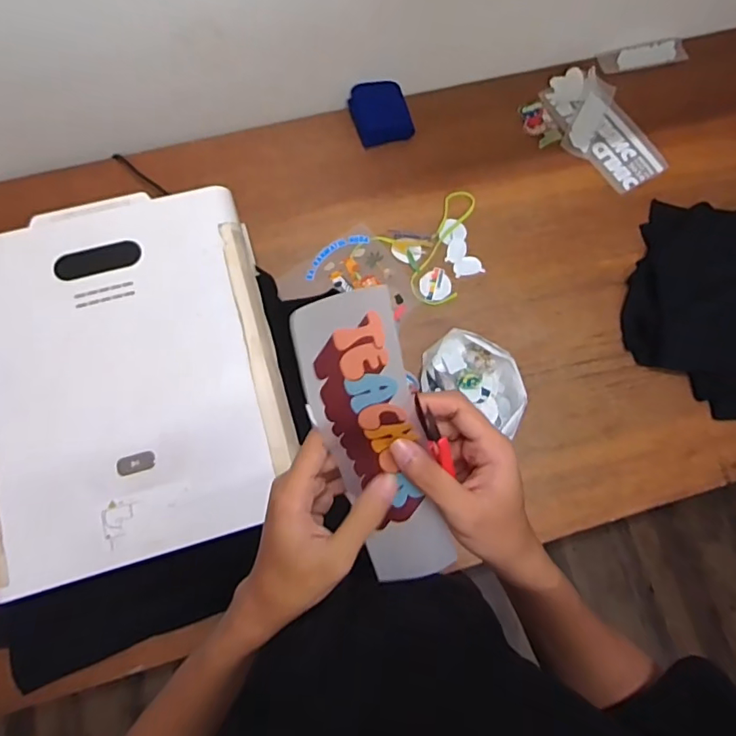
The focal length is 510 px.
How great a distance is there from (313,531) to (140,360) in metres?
0.479

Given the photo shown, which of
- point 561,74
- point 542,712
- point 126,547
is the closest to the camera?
point 542,712

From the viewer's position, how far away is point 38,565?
0.636 meters

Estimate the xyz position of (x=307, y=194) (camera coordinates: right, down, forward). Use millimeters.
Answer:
(-120, -343, 1001)

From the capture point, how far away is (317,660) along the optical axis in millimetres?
436

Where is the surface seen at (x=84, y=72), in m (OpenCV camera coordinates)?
(-0.478, -0.498, 0.855)

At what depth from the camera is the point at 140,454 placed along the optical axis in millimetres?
669

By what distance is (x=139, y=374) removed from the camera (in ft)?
2.259

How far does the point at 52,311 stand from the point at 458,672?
2.211ft

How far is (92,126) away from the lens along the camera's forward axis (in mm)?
958

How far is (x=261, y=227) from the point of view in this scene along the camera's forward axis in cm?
96.9

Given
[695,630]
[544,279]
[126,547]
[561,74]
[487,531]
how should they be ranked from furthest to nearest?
[695,630]
[561,74]
[544,279]
[126,547]
[487,531]

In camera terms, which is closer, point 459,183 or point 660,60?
point 459,183

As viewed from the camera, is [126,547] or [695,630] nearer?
[126,547]

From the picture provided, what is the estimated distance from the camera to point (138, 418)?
0.676 metres

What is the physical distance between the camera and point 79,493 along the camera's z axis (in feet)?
2.146

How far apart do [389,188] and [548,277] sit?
35.6cm

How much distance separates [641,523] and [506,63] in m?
1.383

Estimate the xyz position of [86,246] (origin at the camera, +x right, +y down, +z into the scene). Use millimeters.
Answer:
(-414, -179, 747)

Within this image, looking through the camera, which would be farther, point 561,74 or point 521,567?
point 561,74

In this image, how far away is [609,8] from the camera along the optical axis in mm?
1039

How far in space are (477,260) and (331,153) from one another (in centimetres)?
37.2

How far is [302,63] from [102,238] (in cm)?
50.9
